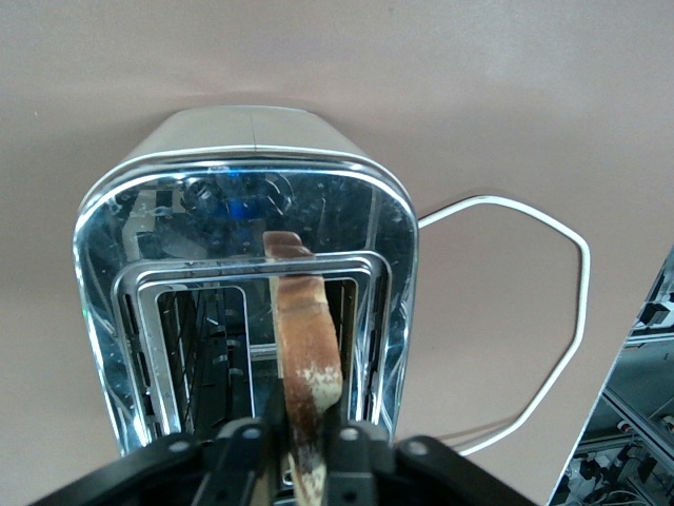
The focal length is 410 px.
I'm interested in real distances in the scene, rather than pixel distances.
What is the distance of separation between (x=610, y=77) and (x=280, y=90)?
0.999 feet

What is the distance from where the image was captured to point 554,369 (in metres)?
0.536

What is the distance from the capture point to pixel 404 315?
20.8cm

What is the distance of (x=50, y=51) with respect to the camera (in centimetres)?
27.2

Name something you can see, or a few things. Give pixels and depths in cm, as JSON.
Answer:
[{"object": "bread", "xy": [304, 364], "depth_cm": 14.3}]

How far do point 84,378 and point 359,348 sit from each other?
0.317 m

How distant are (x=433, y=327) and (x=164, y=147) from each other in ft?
1.182

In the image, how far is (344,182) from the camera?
0.170m

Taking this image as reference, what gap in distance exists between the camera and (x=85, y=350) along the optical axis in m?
0.374

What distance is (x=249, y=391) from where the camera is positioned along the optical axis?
0.228 metres

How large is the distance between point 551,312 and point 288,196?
43.4 cm

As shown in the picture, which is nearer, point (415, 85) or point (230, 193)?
point (230, 193)

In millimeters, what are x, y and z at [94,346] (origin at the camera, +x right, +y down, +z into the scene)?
(-110, 41, 181)

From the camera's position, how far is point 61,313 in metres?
0.354

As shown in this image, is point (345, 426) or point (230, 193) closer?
point (345, 426)

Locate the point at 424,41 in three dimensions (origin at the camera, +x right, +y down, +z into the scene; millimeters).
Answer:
(68, -170, 324)

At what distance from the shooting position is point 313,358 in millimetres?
145

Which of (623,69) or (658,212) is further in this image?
(658,212)
